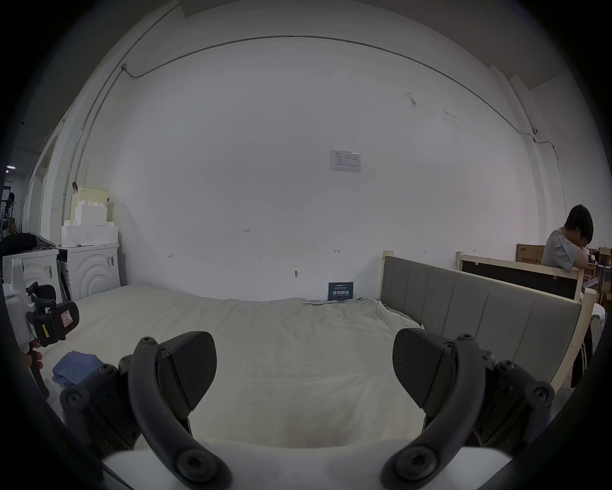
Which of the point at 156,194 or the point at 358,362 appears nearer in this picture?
the point at 358,362

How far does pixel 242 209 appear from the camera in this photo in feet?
3.851

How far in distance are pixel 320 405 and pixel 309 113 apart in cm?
163.7

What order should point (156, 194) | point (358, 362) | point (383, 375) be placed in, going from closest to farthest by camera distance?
point (383, 375) → point (358, 362) → point (156, 194)

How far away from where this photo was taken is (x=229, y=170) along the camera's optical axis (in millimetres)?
1153

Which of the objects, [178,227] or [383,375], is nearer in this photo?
[383,375]

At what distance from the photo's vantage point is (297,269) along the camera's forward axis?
1212 millimetres

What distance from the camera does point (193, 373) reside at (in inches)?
2.44

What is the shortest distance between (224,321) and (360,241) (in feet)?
3.210

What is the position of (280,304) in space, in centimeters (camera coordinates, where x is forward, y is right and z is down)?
(108.2, -16.3, 36.9)

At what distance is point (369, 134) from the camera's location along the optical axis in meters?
1.185

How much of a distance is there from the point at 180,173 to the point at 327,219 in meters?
1.193

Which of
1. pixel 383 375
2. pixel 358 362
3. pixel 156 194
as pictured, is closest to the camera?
pixel 383 375

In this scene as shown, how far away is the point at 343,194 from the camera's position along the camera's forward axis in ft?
3.948

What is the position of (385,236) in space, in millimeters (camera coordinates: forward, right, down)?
(1233, 577, -67)

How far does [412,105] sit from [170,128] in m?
2.247

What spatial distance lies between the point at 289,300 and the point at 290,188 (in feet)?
2.488

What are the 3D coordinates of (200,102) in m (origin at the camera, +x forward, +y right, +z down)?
(1.093, -0.947, -1.276)

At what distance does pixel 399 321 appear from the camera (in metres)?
0.750

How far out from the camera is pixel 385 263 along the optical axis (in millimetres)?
1114

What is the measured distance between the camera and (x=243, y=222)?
1178mm

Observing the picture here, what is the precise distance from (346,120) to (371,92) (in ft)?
1.504
